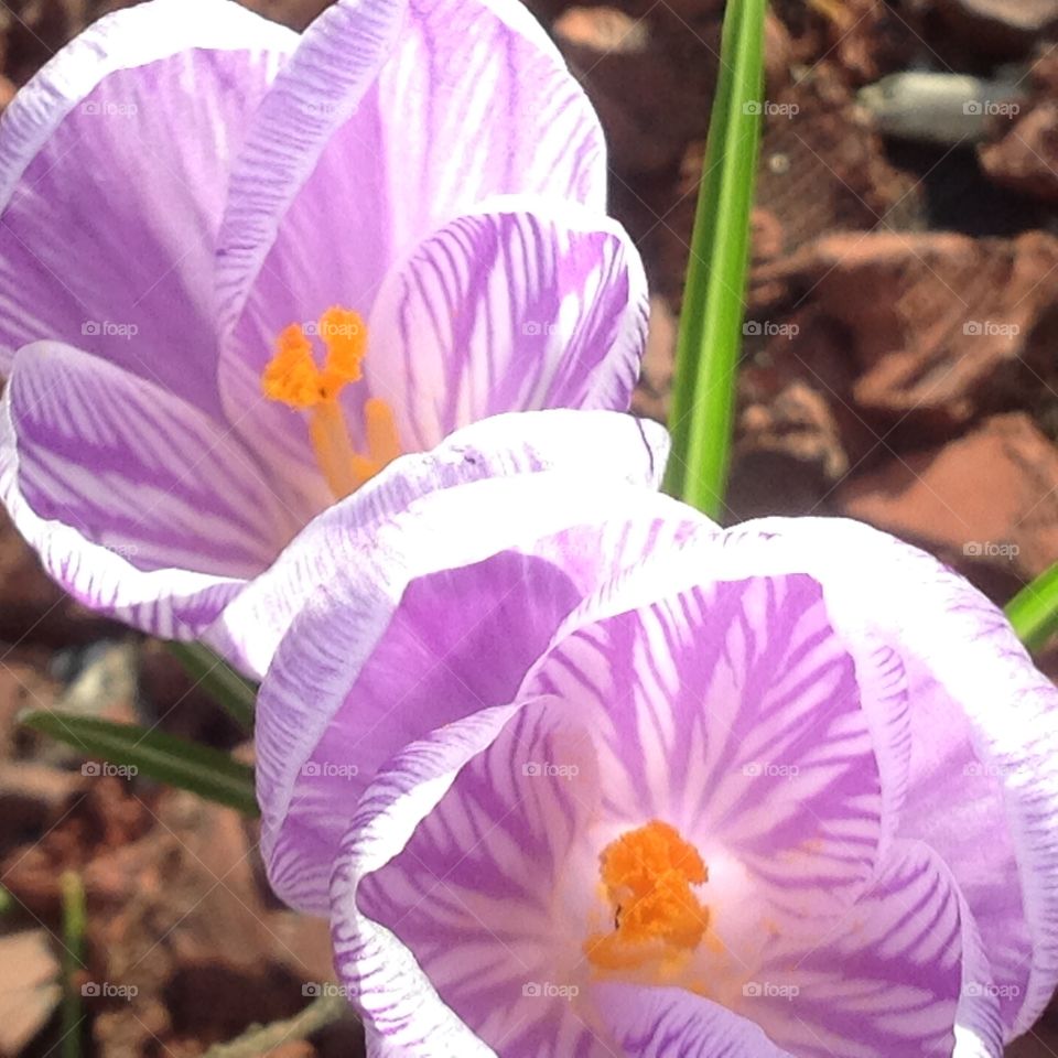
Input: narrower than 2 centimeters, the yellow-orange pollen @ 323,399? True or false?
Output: True.
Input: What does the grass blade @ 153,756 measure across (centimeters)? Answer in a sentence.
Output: The grass blade @ 153,756 is roughly 0.4 centimeters across.
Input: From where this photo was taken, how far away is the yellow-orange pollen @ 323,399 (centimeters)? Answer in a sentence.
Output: From where the picture was taken, the yellow-orange pollen @ 323,399 is about 20.3 centimeters away.
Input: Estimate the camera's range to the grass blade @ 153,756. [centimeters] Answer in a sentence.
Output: The grass blade @ 153,756 is at a depth of 22.0 centimeters.
